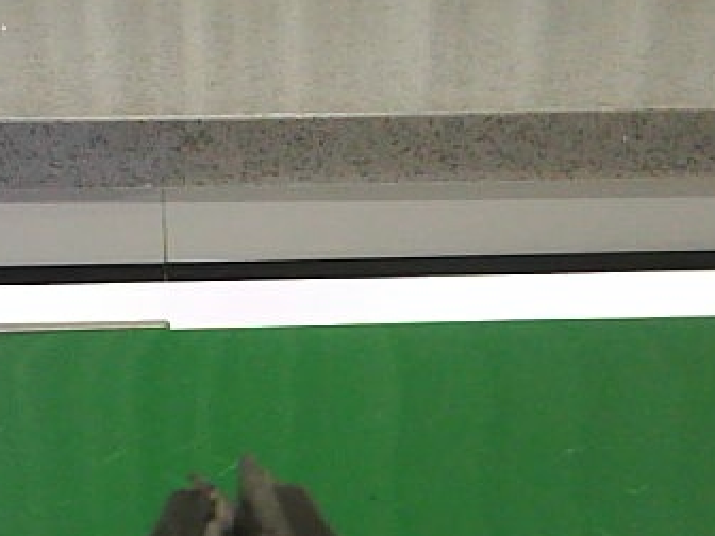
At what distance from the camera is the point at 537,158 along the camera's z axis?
0.57m

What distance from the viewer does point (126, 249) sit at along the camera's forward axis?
22.69 inches

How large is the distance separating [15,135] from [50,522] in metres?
0.30

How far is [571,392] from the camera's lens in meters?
0.36

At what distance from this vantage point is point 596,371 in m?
0.37

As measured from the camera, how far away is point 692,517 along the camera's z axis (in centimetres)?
30.0

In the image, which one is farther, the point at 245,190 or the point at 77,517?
the point at 245,190

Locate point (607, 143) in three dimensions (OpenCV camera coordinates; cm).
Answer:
(12.9, -6.5, 57.3)

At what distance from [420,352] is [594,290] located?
214 mm

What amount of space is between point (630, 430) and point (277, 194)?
277 mm

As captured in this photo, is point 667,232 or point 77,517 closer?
point 77,517

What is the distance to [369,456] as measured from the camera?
12.56 inches

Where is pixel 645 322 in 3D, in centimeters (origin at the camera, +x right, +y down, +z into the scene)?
(10.5, 2.0, 40.0)

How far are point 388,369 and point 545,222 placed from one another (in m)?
0.26

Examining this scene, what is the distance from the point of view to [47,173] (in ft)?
1.78

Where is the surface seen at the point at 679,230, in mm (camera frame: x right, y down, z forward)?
(177, -20, 610)

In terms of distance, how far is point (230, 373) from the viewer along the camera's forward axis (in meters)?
0.36

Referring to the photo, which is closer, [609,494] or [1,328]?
[609,494]

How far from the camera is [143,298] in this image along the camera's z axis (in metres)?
0.55

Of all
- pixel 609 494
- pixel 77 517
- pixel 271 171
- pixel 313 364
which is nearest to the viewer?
pixel 77 517

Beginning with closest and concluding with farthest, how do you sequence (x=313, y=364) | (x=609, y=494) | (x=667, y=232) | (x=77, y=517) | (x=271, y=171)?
(x=77, y=517) → (x=609, y=494) → (x=313, y=364) → (x=271, y=171) → (x=667, y=232)

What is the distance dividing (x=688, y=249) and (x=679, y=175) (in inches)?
2.01

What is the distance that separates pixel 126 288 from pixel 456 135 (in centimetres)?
19.3
